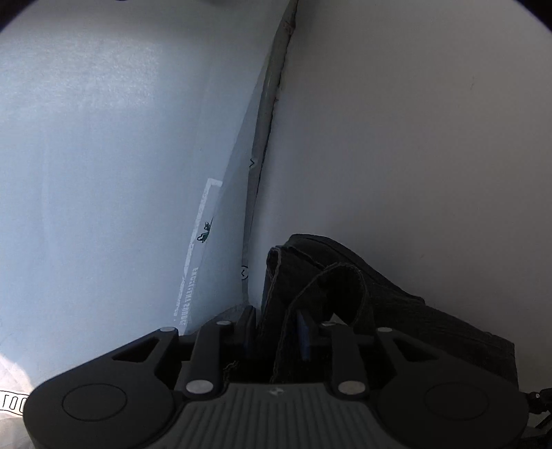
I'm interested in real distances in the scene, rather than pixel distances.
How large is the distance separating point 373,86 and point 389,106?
0.112 feet

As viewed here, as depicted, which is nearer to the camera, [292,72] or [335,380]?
[335,380]

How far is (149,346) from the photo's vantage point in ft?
0.267

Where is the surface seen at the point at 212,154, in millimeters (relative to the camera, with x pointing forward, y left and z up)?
(250, 66, 100)

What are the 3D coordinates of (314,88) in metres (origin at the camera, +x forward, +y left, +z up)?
(0.292, -0.052, 0.217)

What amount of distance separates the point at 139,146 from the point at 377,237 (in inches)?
11.44

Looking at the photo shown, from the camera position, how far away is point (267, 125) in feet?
1.029

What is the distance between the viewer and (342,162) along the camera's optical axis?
1.016 feet

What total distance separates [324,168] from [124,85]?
259 mm

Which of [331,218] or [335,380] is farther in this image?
[331,218]

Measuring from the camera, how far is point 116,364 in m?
0.061

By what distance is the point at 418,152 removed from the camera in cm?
25.6

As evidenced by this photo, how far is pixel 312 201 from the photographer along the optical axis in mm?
348

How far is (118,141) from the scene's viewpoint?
160 mm

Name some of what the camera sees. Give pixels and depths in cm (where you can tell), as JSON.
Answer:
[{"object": "black garment", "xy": [362, 294]}, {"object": "white table", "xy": [414, 138], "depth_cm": 25.3}, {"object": "pale blue printed plastic sheet", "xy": [103, 173], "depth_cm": 16.1}]

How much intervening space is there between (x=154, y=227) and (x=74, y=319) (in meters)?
0.124

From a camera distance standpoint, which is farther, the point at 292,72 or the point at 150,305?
the point at 292,72

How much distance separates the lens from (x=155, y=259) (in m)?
0.241
